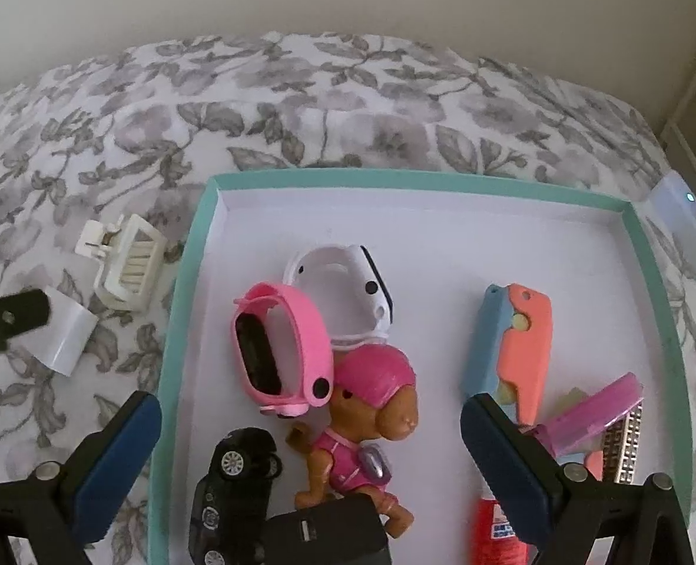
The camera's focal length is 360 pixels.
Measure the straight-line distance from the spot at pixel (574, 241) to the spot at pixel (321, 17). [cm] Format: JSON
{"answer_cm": 37.4}

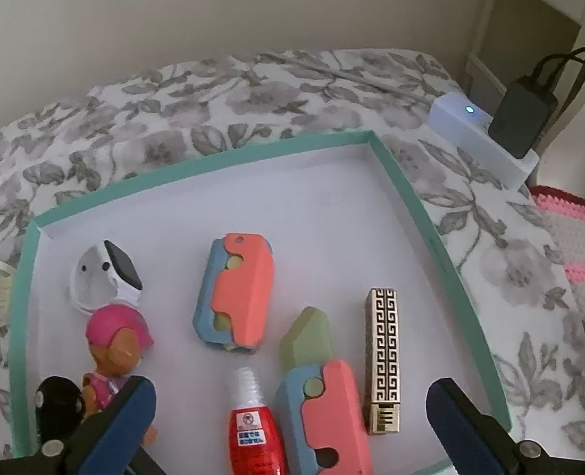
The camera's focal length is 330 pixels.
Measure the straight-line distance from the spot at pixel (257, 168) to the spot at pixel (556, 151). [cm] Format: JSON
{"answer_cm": 29.7}

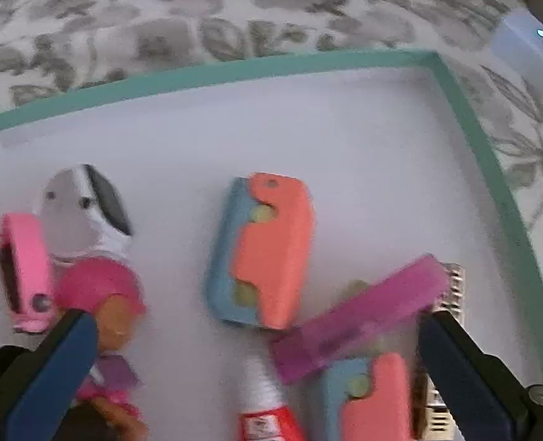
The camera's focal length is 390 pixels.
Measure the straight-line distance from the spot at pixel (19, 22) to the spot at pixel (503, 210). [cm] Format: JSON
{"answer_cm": 41.3}

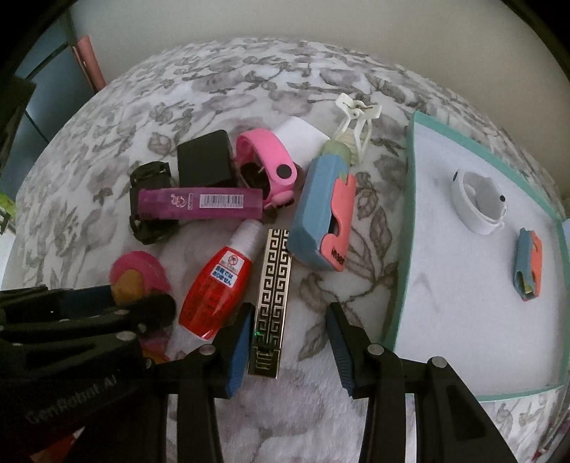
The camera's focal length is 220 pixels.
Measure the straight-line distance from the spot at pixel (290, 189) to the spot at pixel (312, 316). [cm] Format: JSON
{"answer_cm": 7.5}

